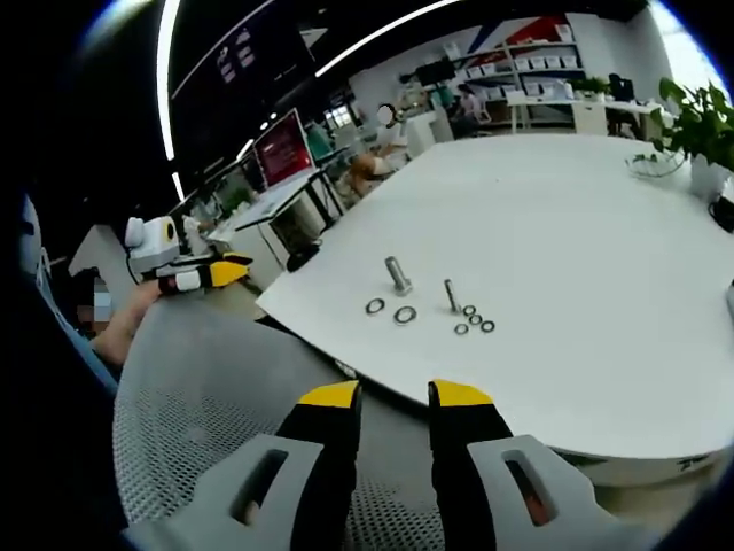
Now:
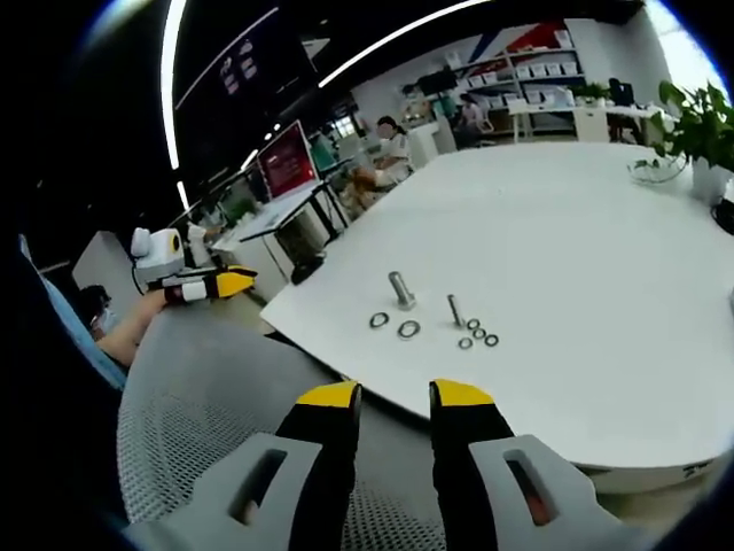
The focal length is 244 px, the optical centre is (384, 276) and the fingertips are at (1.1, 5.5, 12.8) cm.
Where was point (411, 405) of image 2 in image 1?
[406, 391]
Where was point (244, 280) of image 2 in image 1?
[239, 269]
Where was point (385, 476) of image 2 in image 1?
[383, 467]
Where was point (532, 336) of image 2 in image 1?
[527, 323]
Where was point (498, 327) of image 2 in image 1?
[493, 314]
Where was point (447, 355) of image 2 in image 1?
[443, 341]
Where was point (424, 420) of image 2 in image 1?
[421, 407]
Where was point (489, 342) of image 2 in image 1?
[485, 328]
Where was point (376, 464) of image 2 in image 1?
[374, 454]
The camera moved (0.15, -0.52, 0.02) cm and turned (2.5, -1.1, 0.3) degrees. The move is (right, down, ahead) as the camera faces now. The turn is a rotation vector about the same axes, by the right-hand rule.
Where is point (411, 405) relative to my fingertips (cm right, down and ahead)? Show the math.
Match in image 1: (406, 391)
Lens distortion: small
With the camera's turn undone = (406, 391) rotated by (-2.5, 1.1, -0.3) degrees = (412, 404)
Parallax in x = 412 - 411 = 1 px, too small to triangulate
Depth ≈ 26.6 cm
Right of the camera ≈ 3.3 cm
Down from the camera ≈ 15.8 cm
Offset = (right, down, depth) - fingertips = (3.3, 15.8, 26.6) - (1.1, 5.5, 12.8) = (2.2, 10.3, 13.8) cm
Would the fingertips close on that exact spot? no
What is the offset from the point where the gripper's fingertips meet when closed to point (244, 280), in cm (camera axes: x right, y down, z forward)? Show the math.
Match in image 1: (239, 269)
Lens distortion: too large to triangulate
Depth ≈ 28.3 cm
Right of the camera ≈ -18.4 cm
Down from the camera ≈ 0.6 cm
Offset = (right, down, depth) - fingertips = (-18.4, 0.6, 28.3) - (1.1, 5.5, 12.8) = (-19.5, -4.9, 15.5) cm
Would the fingertips close on that exact spot? no
